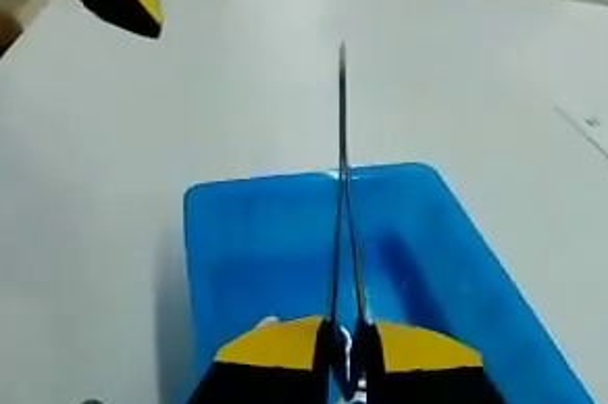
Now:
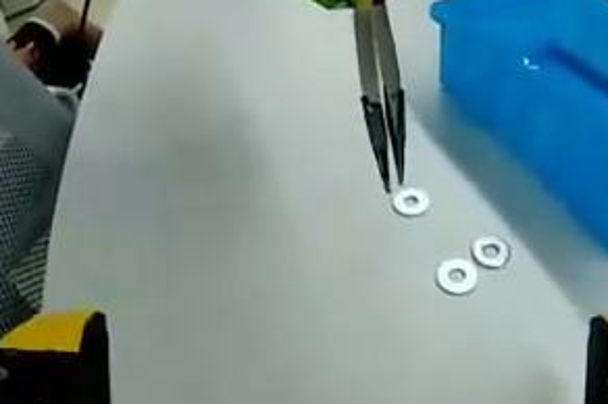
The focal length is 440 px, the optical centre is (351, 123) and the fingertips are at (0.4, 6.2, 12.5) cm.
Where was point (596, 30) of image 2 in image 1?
[437, 242]
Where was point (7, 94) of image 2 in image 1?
out of view
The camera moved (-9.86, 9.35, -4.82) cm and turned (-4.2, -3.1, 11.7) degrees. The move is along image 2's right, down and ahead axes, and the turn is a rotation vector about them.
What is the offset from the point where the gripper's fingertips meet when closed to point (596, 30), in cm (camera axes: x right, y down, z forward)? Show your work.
Match in image 1: (437, 242)
Lens distortion: too large to triangulate
Estimated depth ≈ 25.5 cm
Right of the camera ≈ 16.2 cm
Down from the camera ≈ -6.2 cm
From the fingertips = (right, down, depth) - fingertips = (16.2, -6.2, 25.5) - (0.4, 6.2, 12.5) = (15.8, -12.4, 13.0) cm
Would closing now pinch that exact spot? no
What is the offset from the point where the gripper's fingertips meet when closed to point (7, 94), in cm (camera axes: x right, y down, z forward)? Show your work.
Match in image 1: out of view, so can't triangulate
Estimated depth ≈ 22.8 cm
Right of the camera ≈ -23.1 cm
Down from the camera ≈ -1.9 cm
From the fingertips = (right, down, depth) - fingertips = (-23.1, -1.9, 22.8) - (0.4, 6.2, 12.5) = (-23.5, -8.1, 10.3) cm
Would closing now pinch that exact spot? no
